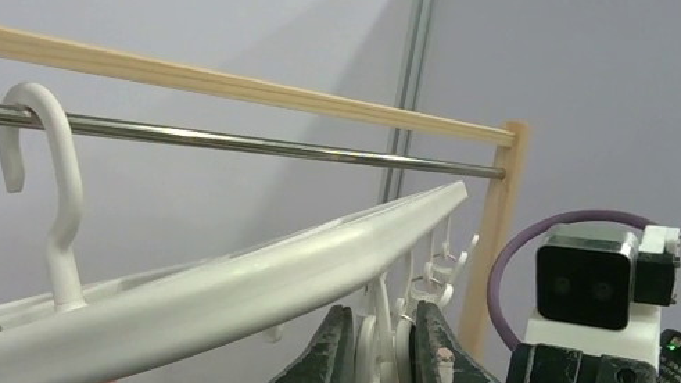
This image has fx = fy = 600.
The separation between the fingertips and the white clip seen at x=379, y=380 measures 1.7 centimetres.
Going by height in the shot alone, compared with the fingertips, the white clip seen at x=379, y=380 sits lower.
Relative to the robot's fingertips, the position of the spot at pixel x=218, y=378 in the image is lower.
